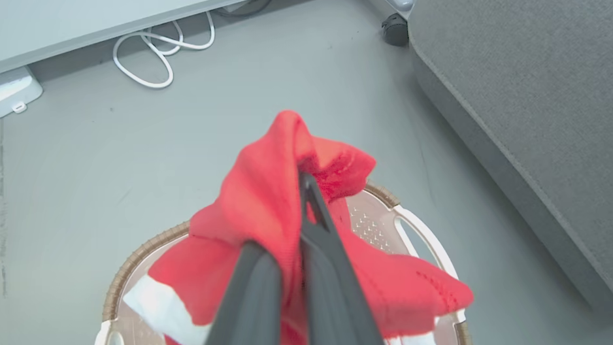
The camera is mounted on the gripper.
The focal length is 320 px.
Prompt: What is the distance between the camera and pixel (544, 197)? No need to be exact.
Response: ~15 inches

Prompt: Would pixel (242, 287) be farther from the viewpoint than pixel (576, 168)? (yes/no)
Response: No

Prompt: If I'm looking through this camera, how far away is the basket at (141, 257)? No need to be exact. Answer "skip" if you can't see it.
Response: ~11 inches

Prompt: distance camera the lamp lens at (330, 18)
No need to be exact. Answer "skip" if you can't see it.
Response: skip

